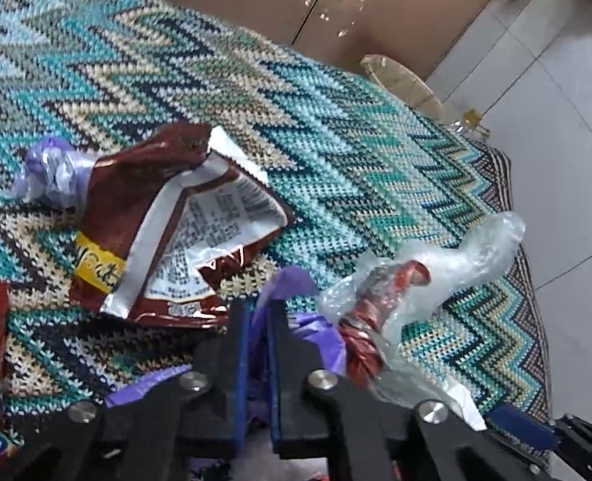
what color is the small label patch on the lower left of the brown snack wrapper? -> Yellow
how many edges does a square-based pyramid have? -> 8 edges
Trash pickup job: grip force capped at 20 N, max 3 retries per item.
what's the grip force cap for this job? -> The grip force is capped at 20 N.
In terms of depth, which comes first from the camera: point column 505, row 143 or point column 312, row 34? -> point column 505, row 143
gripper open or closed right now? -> Nearly closed, small gap between fingers
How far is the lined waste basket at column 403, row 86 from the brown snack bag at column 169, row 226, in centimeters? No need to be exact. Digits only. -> 105
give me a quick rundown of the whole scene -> Crumpled wrappers and clear plastic are scattered on a zigzag-patterned cloth, with a dark gripper reaching in from the bottom. A brown snack wrapper lies on the left and a twisted red wrapper with clear plastic is on the right. Pale floor tiles show beyond the cloth at the upper right.
